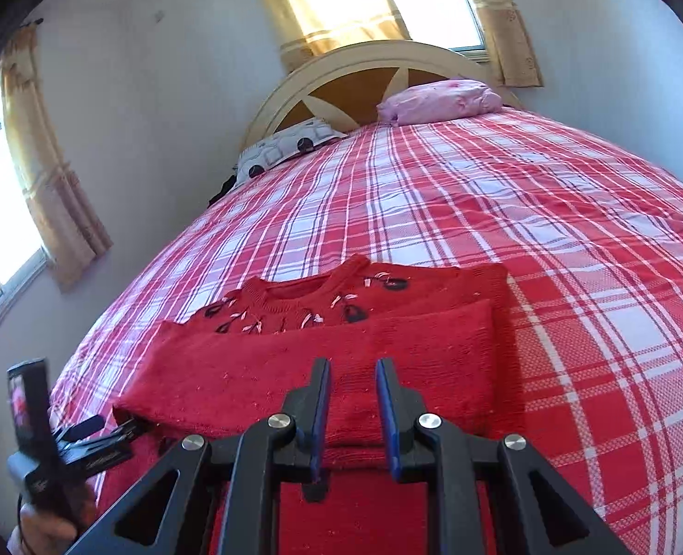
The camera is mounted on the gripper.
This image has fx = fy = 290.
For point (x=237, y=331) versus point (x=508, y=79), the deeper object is point (x=508, y=79).
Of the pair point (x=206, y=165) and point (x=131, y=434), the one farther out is point (x=206, y=165).
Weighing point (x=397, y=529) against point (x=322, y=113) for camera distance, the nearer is point (x=397, y=529).
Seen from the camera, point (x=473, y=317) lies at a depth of 16 cm.
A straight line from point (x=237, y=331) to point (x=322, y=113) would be 164 cm long.
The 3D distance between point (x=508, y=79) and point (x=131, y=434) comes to 200 cm.
